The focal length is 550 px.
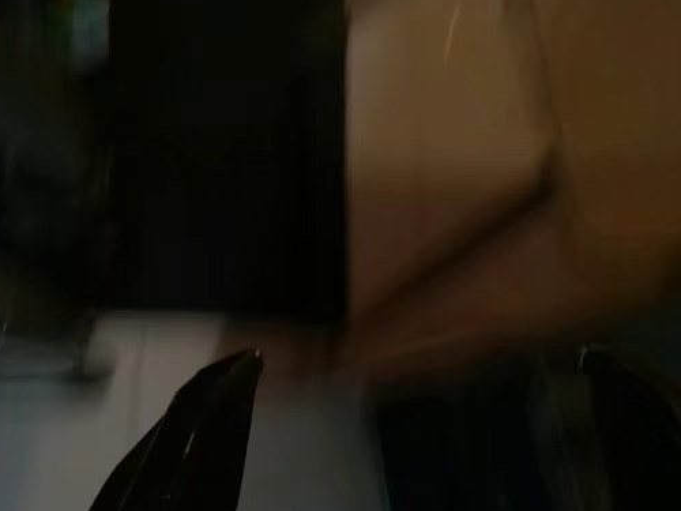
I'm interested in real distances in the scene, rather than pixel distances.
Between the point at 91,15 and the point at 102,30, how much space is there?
30mm

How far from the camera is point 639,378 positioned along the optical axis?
3.41 inches

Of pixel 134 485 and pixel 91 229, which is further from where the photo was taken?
pixel 91 229

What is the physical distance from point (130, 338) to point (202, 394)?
0.822m

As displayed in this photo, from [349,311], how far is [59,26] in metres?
0.671

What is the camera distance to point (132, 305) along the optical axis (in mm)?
866

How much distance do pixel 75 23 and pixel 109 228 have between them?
36.1 cm

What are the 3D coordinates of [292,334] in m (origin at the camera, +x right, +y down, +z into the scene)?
(-0.078, 0.130, 0.914)

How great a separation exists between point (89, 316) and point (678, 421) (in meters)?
0.896

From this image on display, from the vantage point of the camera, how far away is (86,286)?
2.827 ft

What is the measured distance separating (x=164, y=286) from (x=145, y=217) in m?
0.117

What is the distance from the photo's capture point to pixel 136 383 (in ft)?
2.736

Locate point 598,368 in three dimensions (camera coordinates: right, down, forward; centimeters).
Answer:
(4.7, 2.1, 9.8)

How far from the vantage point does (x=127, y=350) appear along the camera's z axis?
844mm

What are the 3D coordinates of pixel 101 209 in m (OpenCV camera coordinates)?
(-0.371, -0.072, 0.890)

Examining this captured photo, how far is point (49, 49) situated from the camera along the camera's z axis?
0.934 meters

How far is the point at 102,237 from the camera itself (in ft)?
2.895

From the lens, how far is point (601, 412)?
0.096m

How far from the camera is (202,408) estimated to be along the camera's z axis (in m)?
0.085
